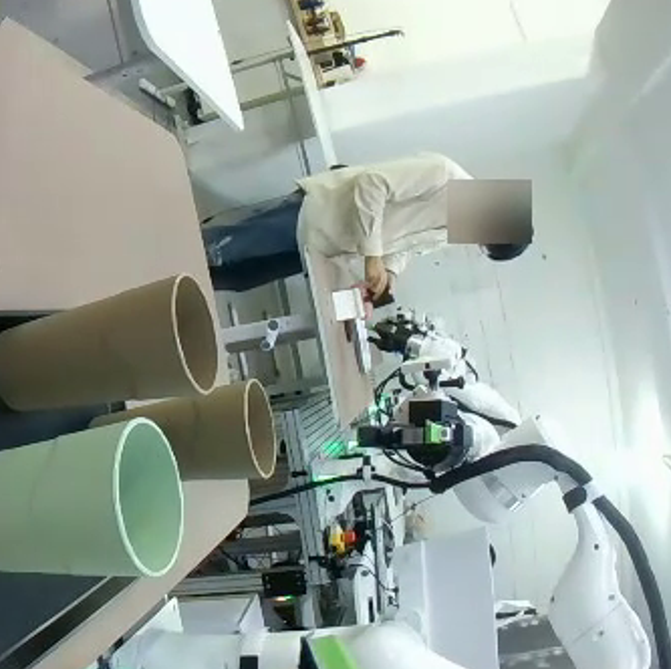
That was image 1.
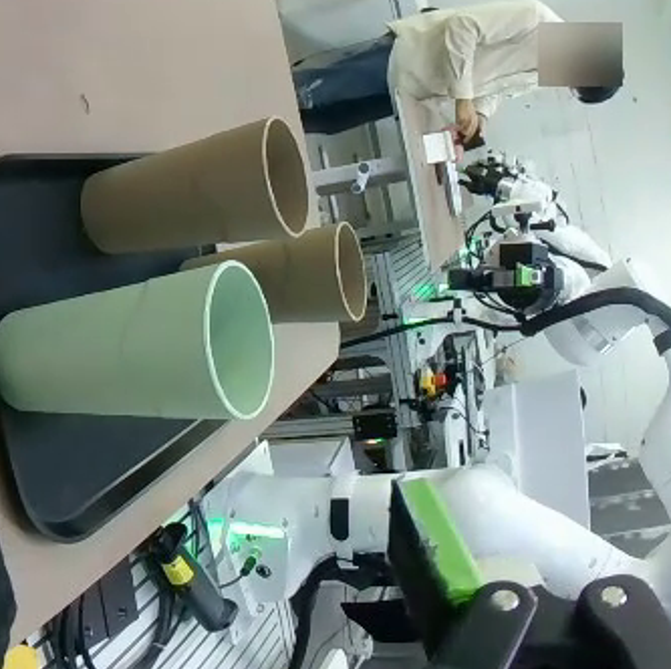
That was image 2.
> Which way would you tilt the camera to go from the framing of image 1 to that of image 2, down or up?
Down
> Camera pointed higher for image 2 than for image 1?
No
